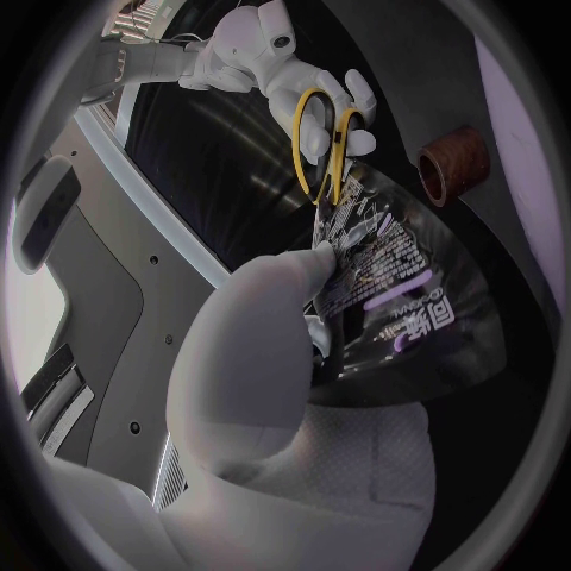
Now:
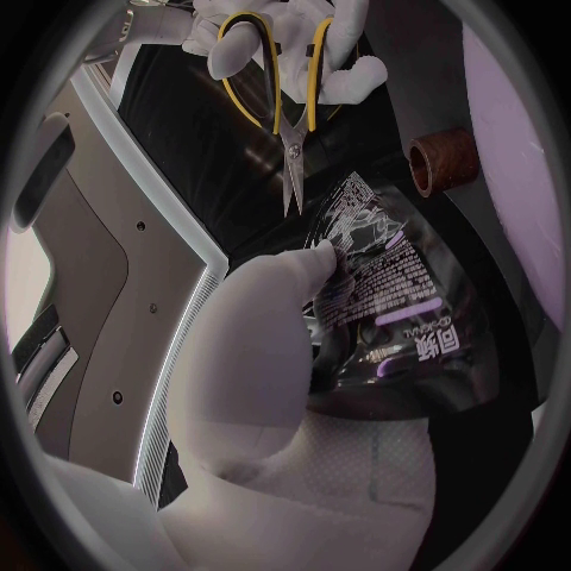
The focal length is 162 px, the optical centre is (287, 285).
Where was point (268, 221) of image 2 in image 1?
[278, 245]
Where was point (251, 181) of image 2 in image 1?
[259, 207]
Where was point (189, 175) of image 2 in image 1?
[198, 207]
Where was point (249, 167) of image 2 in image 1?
[256, 193]
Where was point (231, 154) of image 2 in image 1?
[237, 182]
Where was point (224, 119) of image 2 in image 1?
[228, 149]
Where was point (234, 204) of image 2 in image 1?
[244, 231]
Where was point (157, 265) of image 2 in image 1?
[171, 297]
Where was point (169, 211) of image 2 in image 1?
[181, 243]
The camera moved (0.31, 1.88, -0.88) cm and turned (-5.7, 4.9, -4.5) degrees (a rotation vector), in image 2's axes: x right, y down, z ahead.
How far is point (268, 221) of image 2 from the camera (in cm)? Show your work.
In image 1: (278, 245)
Lens distortion: too large to triangulate
Estimated depth: about 132.8 cm
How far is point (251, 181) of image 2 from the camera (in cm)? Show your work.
In image 1: (259, 207)
Lens distortion: too large to triangulate
Estimated depth: about 111.8 cm
